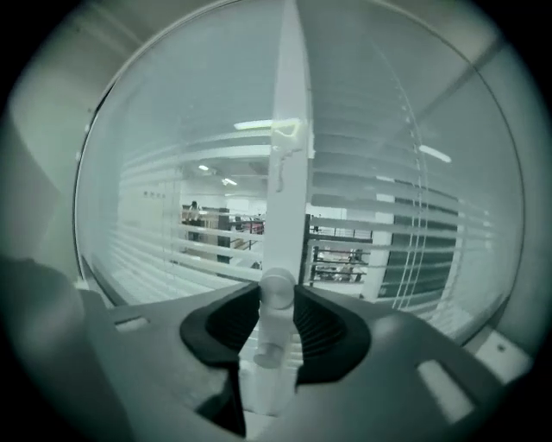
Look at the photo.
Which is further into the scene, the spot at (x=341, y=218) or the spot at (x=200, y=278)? The spot at (x=200, y=278).
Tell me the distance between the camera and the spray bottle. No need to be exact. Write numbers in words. Not in this picture.
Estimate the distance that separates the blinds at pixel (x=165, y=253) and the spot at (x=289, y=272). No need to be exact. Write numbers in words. Twenty-one centimetres.
